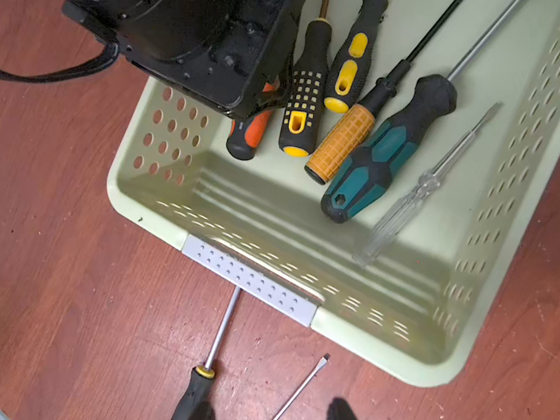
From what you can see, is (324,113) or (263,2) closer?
(263,2)

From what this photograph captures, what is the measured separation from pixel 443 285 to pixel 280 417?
0.452 feet

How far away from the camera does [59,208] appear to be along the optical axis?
33.4 cm

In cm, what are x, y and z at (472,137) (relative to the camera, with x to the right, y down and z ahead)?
(12.4, -4.4, 24.9)

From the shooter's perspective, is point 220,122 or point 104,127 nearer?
point 220,122

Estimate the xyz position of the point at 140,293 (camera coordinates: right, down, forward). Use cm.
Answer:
(-11.1, 6.2, 30.4)

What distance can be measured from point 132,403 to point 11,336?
13.2cm

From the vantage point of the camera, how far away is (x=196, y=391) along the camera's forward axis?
10.65 inches

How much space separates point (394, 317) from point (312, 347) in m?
0.07

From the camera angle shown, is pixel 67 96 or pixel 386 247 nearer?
pixel 386 247

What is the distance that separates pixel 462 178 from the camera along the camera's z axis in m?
0.25

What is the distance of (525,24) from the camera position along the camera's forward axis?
25.0 cm

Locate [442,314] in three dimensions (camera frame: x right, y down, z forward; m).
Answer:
(0.091, 0.055, 0.216)

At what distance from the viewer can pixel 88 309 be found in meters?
0.32

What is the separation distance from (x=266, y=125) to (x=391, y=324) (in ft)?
0.51

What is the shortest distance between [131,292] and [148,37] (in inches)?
8.16

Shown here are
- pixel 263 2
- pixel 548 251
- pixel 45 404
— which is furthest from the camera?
pixel 45 404

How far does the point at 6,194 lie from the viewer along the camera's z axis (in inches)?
13.86

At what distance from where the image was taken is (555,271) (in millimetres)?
232

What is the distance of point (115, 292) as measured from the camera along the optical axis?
310mm

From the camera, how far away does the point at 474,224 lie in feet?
0.78

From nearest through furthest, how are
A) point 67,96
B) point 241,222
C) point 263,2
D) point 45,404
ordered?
point 263,2, point 241,222, point 45,404, point 67,96

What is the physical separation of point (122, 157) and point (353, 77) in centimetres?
15.7
